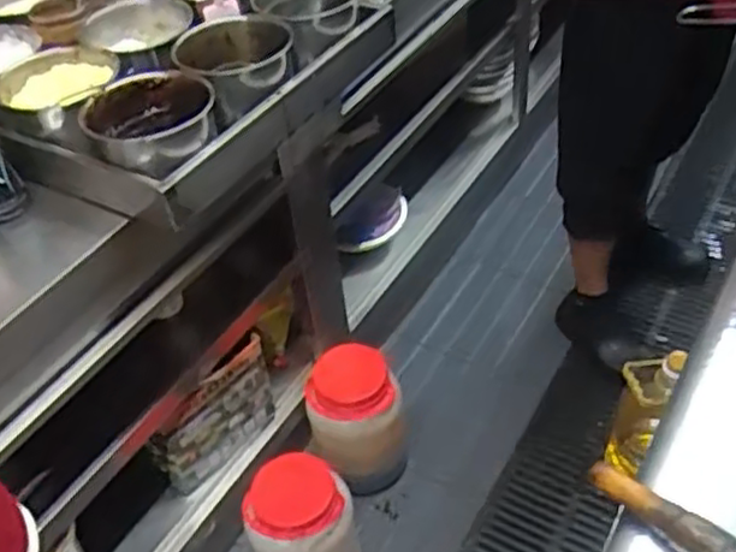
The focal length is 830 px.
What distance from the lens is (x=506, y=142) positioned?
2186 millimetres

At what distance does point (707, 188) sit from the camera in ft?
7.756

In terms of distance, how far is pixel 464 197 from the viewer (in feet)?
7.161

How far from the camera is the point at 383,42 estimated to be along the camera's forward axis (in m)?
1.238

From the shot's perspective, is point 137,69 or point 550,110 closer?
point 137,69

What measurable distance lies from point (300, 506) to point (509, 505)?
538 millimetres

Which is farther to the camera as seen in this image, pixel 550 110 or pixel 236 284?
pixel 550 110

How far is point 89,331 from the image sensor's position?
1.030 metres

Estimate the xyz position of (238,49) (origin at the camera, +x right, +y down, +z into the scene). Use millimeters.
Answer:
(-181, -318, 1168)

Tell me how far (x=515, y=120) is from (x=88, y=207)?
1.445m

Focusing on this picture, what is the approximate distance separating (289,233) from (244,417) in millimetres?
330

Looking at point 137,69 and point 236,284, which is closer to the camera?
point 137,69

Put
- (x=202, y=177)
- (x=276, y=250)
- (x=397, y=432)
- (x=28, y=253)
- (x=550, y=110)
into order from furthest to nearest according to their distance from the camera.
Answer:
(x=550, y=110)
(x=397, y=432)
(x=276, y=250)
(x=28, y=253)
(x=202, y=177)

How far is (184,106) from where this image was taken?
1081 millimetres

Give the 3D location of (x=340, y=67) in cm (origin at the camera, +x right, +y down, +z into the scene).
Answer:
(-4.0, -30.7, 122.2)

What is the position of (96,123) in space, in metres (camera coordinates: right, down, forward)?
(-0.343, -0.193, 1.055)

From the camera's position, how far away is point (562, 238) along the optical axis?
78.43 inches

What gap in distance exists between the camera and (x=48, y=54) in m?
1.176

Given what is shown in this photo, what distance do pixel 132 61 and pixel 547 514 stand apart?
3.725 ft

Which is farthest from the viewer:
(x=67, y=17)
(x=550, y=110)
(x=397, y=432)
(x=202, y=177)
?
(x=550, y=110)

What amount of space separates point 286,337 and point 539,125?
956 millimetres

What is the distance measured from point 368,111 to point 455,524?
86.5cm

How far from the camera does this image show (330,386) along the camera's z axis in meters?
1.522
